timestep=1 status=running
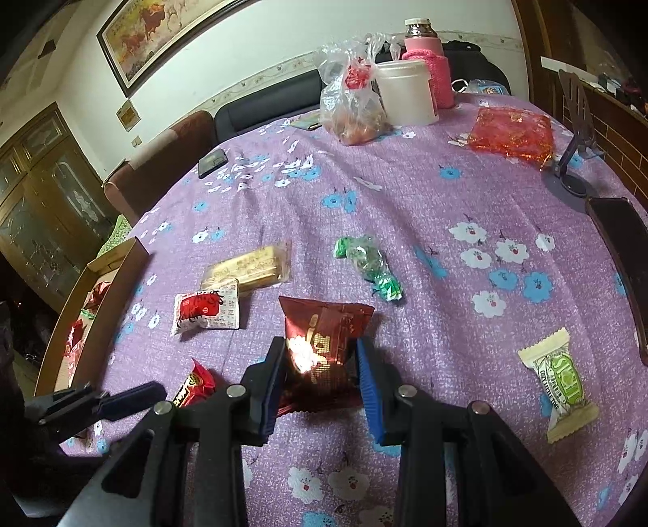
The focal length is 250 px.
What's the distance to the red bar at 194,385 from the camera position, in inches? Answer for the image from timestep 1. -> 5.4
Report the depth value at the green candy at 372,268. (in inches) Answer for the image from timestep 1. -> 6.2
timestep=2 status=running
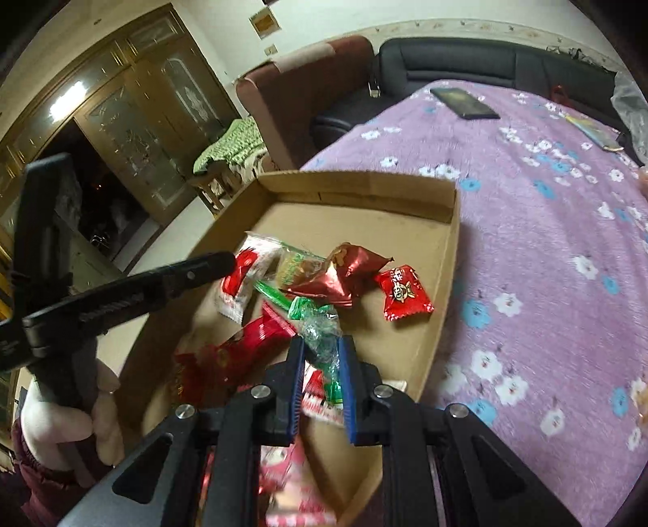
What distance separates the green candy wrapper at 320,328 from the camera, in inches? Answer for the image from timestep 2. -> 5.0
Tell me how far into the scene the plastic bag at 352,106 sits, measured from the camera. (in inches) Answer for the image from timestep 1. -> 10.9
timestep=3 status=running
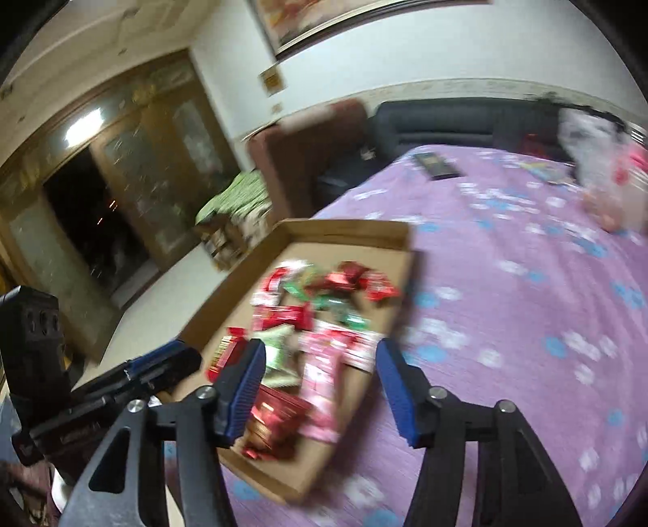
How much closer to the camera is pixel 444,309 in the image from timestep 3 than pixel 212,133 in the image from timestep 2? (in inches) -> 89.6
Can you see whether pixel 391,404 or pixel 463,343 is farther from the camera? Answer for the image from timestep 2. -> pixel 463,343
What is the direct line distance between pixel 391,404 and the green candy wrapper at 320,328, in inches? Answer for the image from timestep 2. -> 2.5
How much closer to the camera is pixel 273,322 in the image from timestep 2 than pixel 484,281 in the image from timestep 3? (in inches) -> 2.5
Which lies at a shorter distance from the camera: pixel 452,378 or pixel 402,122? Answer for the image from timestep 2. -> pixel 452,378
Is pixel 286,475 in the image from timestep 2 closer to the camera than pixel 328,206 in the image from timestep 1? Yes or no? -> yes
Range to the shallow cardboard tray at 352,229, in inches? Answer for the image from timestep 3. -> 12.9
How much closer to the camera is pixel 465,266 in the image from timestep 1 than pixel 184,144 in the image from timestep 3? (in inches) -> 89.2
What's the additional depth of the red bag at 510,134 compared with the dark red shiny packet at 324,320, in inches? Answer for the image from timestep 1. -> 3.0
